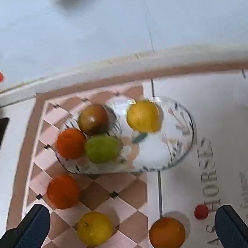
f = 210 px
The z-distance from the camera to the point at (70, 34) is 46 centimetres.
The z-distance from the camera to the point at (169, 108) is 43 centimetres.
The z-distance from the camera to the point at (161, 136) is 41 centimetres.
